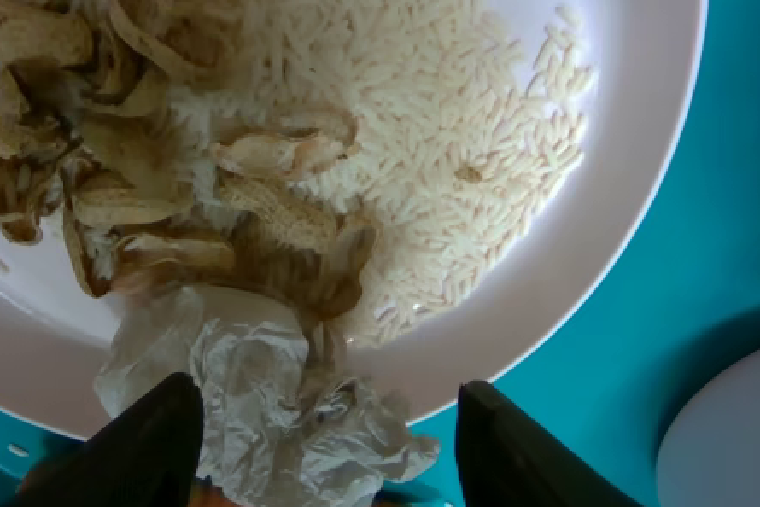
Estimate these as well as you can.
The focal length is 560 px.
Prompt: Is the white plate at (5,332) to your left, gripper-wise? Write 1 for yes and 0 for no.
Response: 1

